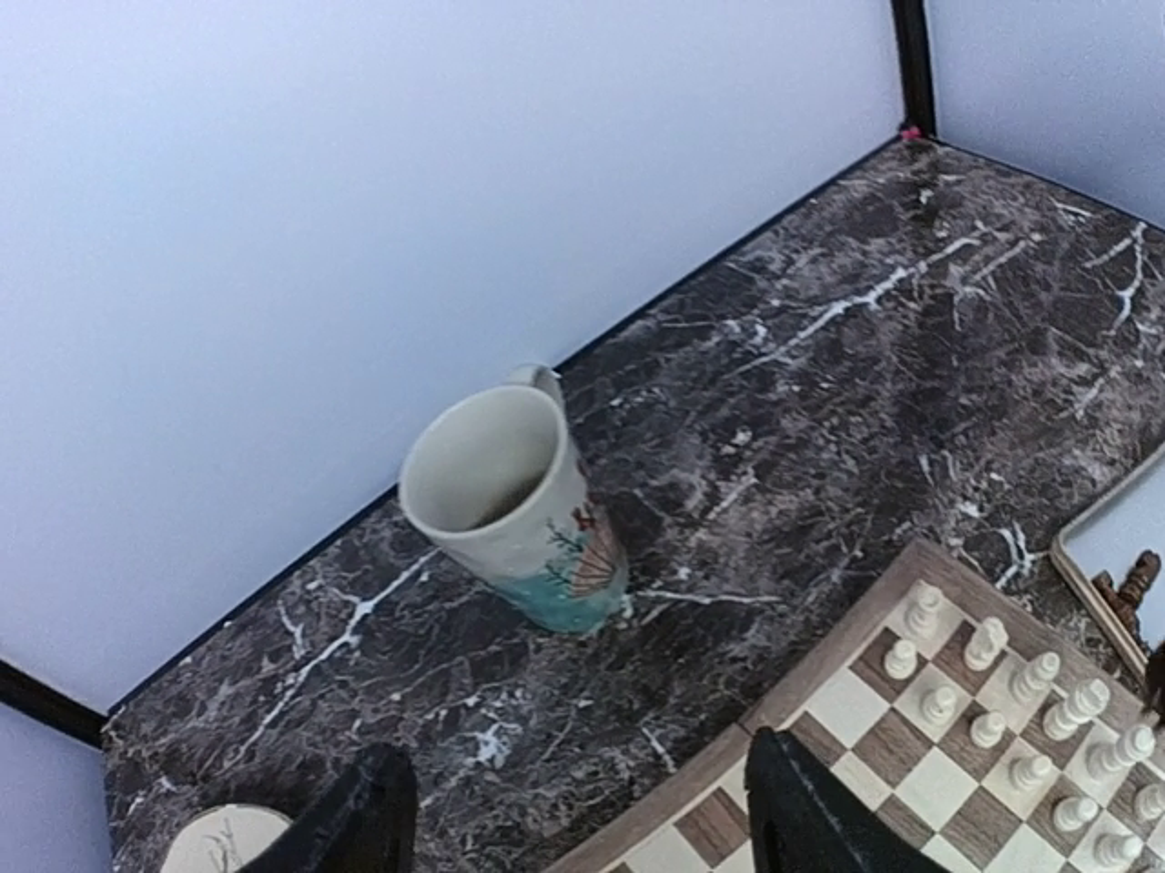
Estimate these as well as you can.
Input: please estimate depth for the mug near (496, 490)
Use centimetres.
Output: 36.7 centimetres
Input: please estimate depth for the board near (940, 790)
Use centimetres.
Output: 21.9 centimetres
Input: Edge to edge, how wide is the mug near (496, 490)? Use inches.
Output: 3.1 inches
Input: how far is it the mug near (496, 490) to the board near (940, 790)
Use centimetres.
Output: 29.0 centimetres
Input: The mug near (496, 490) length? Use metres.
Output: 0.144 metres
